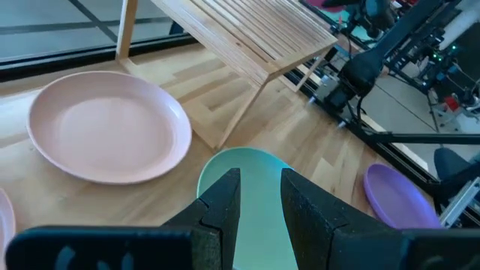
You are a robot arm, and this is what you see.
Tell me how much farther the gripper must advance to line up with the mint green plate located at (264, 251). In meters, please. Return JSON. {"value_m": 0.156}
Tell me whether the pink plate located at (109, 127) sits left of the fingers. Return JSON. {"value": true}
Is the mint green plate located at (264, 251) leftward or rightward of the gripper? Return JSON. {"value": "right"}
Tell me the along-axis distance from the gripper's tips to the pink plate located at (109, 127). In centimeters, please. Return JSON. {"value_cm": 22.6}
